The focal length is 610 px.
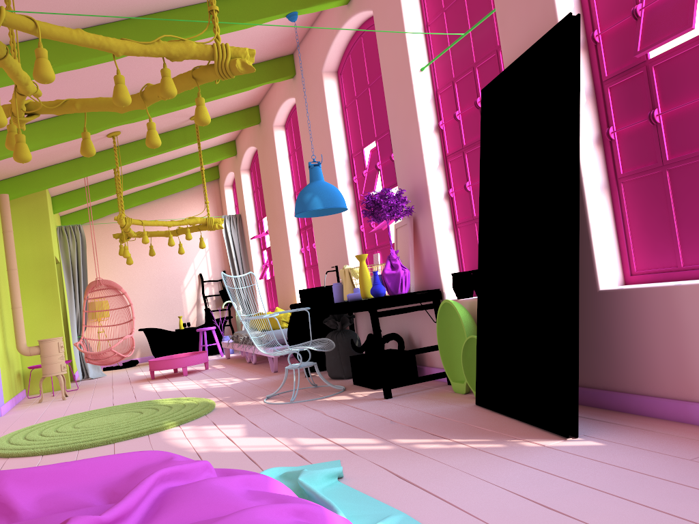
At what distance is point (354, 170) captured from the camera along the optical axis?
7.12m

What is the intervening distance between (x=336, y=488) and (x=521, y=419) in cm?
129

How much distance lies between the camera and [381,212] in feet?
17.2

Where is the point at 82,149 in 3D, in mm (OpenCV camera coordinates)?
(-1839, -827, 4176)

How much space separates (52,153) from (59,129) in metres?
1.47

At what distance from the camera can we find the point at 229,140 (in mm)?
11603

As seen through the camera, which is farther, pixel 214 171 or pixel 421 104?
pixel 214 171

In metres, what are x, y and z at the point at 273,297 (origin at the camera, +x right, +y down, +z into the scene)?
(-1.43, 0.54, 11.36)

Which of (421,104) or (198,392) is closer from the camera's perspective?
(421,104)

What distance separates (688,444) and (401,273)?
2.75m

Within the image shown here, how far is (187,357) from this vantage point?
888 centimetres

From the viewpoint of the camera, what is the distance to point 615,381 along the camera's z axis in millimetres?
3494

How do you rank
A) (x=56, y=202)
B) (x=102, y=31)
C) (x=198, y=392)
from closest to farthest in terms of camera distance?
(x=102, y=31), (x=198, y=392), (x=56, y=202)

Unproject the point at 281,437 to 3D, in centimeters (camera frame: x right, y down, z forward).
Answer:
(-45, 112, 403)

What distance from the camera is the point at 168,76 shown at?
3547 millimetres

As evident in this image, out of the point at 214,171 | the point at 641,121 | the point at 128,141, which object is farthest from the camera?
the point at 214,171

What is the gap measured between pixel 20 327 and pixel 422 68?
20.3 ft

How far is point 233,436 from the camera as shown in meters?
4.27

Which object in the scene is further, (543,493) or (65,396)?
(65,396)

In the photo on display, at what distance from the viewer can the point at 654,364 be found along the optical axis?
3.22 metres

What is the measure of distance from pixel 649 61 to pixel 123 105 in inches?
114

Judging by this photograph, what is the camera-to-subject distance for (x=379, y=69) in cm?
627

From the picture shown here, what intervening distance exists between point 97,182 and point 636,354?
983cm
